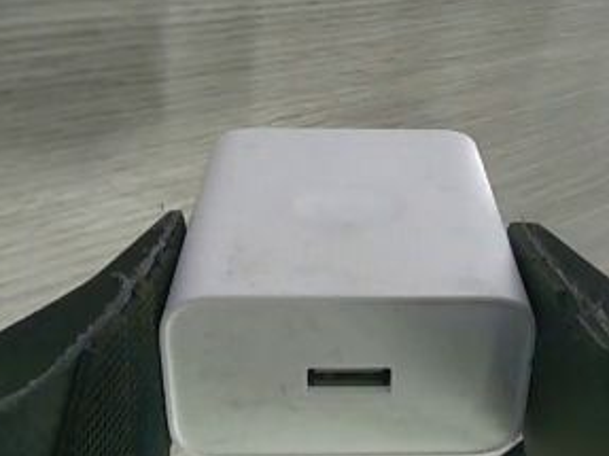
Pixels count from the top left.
What depth would a depth sensor at the camera report for the white plug at (342,291), in inches? A rough figure will do.
Answer:
4
What is the Euclidean distance between the white plug at (342,291) and point (3,136), in inches? A rough figure will do.
Answer:
4
How much farther into the scene does point (3,136) lie than point (518,404), in inches? A rough figure will do.
Answer:
2
Please identify which of point (436,225) and point (499,68) is nearest the camera.
Answer:
point (436,225)
Could you figure out which of point (18,5) and point (138,393) is farther away?
Answer:
point (18,5)
how far is point (138,393) from point (499,68) in real life
Give it in inches. A rough figure will do.
Answer:
8
how far apart point (355,75) and point (436,225)
Give it in inches. A rough figure will do.
Answer:
5
Kindly provide the distance between point (518,404) and point (18,5). Give it in inches. A rough figure will do.
Answer:
5
